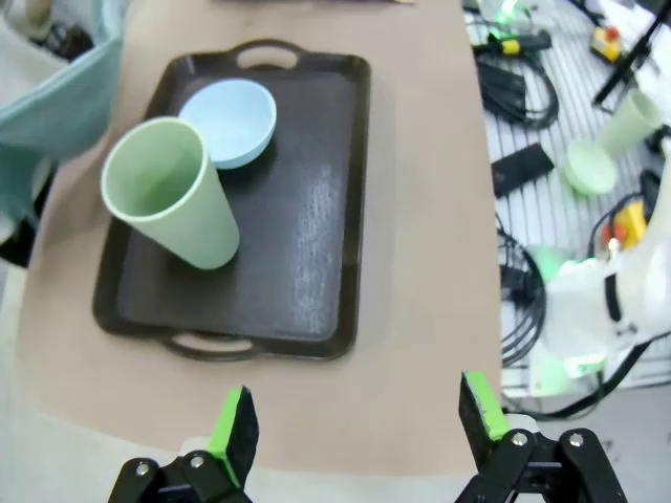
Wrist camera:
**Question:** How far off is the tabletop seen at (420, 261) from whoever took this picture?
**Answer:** ~40.7 cm

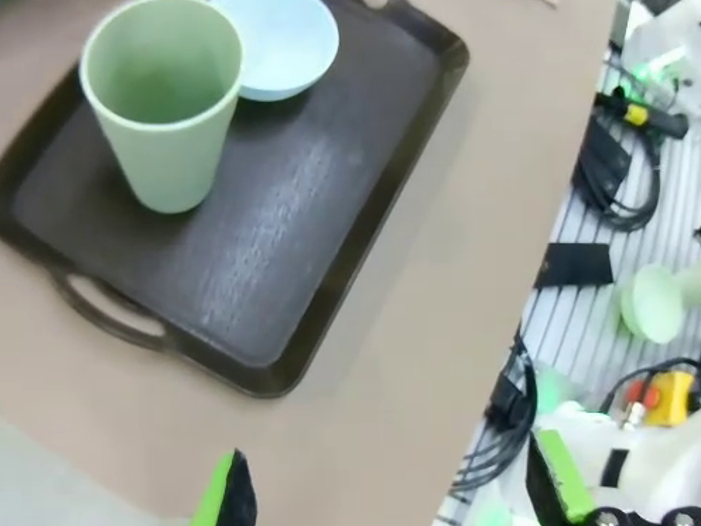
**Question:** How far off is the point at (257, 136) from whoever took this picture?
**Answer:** ~41.3 cm

